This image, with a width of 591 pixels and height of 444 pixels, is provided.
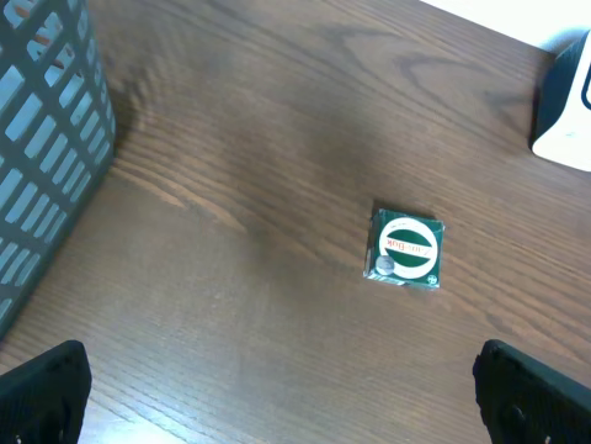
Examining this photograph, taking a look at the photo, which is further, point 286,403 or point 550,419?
point 286,403

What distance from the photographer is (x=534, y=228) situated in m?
0.42

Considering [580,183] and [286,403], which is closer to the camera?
[286,403]

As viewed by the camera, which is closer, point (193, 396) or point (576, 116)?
point (193, 396)

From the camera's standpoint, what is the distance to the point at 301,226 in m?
0.39

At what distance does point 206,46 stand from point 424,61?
24.8 cm

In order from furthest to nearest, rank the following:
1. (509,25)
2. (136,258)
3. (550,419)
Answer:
(509,25)
(136,258)
(550,419)

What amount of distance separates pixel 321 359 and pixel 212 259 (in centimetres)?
13.3

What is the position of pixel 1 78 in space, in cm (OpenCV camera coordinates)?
(-13.4, -6.5, 17.5)

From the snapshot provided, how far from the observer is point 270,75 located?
431 mm

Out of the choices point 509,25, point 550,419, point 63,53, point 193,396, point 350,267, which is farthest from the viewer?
point 509,25

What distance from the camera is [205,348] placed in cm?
34.2

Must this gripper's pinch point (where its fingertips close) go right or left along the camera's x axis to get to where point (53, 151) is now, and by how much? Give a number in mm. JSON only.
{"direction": "left", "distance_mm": 148}

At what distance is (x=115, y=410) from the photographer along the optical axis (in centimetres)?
31.8

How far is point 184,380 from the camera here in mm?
333

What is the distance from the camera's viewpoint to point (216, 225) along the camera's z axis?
1.229 ft

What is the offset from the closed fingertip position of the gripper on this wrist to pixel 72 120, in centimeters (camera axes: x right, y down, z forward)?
(-14.0, -10.0, 15.7)

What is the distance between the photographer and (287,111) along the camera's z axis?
421mm

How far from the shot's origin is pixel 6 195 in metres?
0.21

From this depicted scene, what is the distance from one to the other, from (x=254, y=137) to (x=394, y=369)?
258mm

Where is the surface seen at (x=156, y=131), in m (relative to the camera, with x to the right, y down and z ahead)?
(-0.138, -0.090, 0.392)

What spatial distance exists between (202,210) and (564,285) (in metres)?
0.37

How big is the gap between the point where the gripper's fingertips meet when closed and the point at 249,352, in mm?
267

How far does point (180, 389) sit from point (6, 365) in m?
0.14

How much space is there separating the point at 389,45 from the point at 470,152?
0.508ft

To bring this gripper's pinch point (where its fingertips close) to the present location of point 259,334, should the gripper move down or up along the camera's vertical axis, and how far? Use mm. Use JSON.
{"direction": "down", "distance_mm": 66}

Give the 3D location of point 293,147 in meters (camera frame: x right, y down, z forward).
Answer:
(-0.002, -0.076, 0.410)
